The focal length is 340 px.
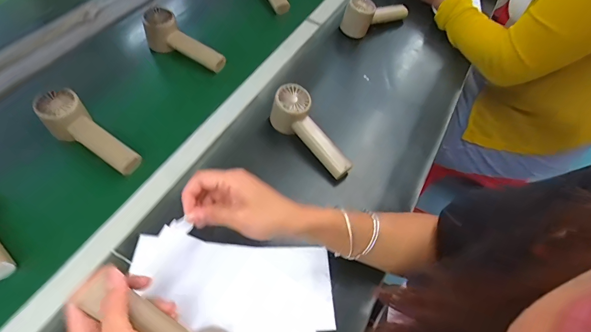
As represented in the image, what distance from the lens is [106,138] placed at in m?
0.476

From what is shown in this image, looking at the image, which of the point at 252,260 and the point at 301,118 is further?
the point at 301,118

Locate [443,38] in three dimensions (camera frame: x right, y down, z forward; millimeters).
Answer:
(308, -265, 704)

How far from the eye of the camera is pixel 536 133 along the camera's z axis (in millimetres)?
761

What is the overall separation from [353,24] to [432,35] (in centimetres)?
17.7

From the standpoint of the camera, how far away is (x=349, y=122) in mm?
955

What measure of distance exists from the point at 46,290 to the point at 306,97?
0.417 metres

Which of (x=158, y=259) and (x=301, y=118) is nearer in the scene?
(x=158, y=259)

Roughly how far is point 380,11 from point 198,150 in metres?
0.480

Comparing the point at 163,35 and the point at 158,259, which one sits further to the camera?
the point at 163,35

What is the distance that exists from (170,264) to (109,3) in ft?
1.840

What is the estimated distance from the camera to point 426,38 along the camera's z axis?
717mm

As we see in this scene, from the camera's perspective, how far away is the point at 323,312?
0.406 m

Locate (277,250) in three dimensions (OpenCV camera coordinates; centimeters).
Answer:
(-2.3, 10.7, 43.1)

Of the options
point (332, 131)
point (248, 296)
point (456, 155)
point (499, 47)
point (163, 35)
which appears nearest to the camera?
point (248, 296)

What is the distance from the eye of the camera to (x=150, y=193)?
480 millimetres

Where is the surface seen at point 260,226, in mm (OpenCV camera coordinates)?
(-35, 62, 344)

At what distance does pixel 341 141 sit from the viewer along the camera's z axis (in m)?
1.017

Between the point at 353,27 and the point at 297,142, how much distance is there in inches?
12.01

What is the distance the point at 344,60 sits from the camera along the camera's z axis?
0.782 meters

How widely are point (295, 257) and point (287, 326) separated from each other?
0.079 metres

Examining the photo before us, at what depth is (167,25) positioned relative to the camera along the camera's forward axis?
23.43 inches

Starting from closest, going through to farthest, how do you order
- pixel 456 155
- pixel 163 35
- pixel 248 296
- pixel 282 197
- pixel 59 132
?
pixel 282 197
pixel 248 296
pixel 59 132
pixel 163 35
pixel 456 155
